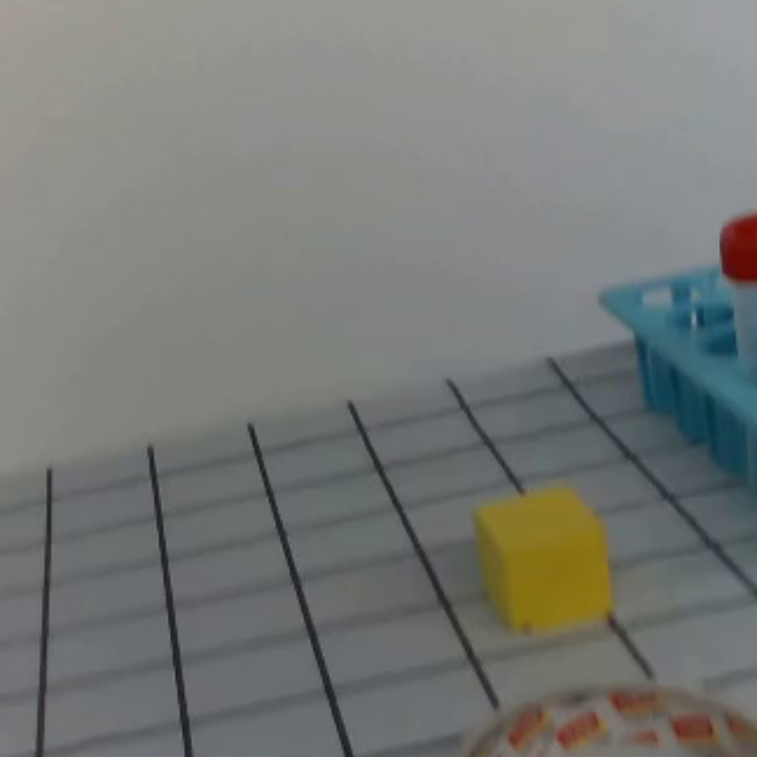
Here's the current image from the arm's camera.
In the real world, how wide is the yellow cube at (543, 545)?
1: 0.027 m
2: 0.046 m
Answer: 2
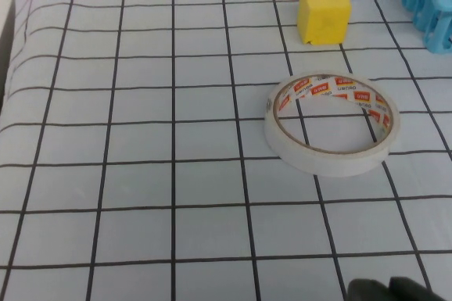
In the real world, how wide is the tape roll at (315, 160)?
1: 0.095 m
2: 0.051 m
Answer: 1
